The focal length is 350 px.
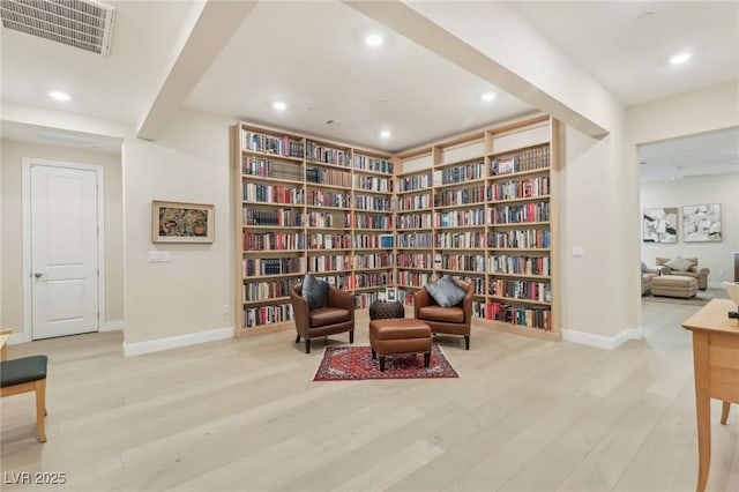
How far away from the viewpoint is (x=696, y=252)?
9047 mm

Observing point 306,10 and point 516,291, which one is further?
point 516,291

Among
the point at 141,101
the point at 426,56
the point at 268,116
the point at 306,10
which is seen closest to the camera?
the point at 306,10

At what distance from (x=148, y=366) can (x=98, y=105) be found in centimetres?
296

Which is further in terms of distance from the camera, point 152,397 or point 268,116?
point 268,116

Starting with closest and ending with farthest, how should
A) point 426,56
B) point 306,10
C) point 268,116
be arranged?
point 306,10 < point 426,56 < point 268,116

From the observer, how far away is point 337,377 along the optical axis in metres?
3.25

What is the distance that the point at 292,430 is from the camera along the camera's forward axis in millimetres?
2346

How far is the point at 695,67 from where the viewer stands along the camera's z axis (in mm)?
3361

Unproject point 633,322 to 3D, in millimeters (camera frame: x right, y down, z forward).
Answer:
(3374, 982, 4418)

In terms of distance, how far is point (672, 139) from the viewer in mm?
4059

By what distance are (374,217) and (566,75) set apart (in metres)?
3.74

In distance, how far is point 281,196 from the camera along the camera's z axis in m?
5.06

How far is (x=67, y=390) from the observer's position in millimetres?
3045

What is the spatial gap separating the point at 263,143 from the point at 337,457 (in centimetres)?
412

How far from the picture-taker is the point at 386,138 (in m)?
5.66

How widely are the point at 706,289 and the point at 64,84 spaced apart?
12.6 metres

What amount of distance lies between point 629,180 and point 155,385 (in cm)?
577

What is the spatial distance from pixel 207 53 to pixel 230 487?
269 centimetres

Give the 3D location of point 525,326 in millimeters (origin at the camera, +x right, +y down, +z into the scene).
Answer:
(2096, 1075, 4629)

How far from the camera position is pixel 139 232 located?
162 inches

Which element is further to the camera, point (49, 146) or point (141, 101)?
point (49, 146)

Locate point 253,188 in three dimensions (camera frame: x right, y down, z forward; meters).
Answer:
(-1.62, -0.80, 4.83)
